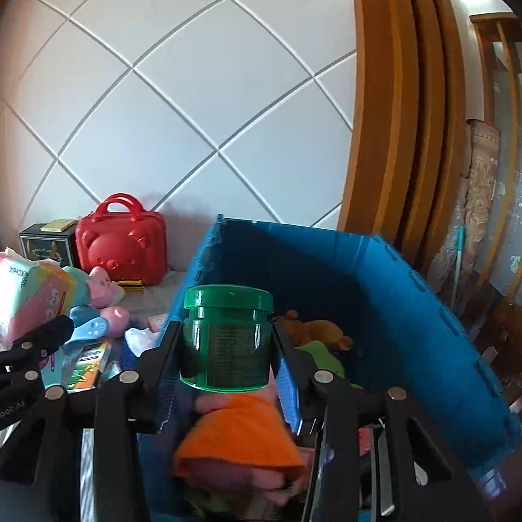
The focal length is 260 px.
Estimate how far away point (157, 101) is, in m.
0.684
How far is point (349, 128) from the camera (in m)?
0.720
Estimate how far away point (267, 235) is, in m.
0.586
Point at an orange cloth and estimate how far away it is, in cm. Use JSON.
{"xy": [240, 435], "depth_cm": 20.0}
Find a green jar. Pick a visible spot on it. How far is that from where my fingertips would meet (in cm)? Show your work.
Where the fingertips would meet: pixel (225, 333), depth ≈ 12.9 cm
Green jar: pixel (228, 335), depth ≈ 9.9 cm
Ahead = object depth - fingertip depth = 9.9 - 12.9 = -3.0 cm
Right of the fingertips ≈ 0.1 cm
Down from the fingertips ≈ -0.7 cm
Straight-line distance = √(ahead² + right² + down²) = √((-3.0)² + 0.1² + (-0.7)²) = 3.1 cm
